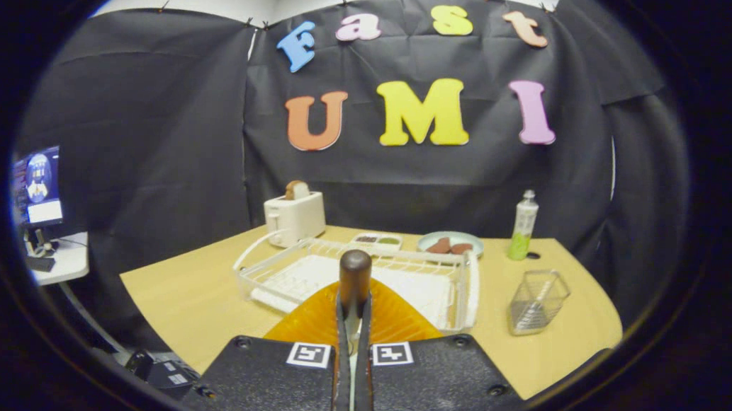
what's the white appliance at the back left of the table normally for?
It's a toaster, used for browning slices of bread.
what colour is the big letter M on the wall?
The letter M is yellow.
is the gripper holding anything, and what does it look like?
a dark brown, round-ended handle-like object
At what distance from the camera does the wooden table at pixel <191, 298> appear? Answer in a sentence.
The depth of the wooden table at pixel <191, 298> is 0.314 meters.
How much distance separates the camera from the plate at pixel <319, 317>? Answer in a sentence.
The plate at pixel <319, 317> appears at a camera distance of 0.098 meters.
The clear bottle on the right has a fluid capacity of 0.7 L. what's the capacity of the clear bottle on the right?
0.7 L
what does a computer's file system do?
It organises how files are stored, named and retrieved on a storage device.
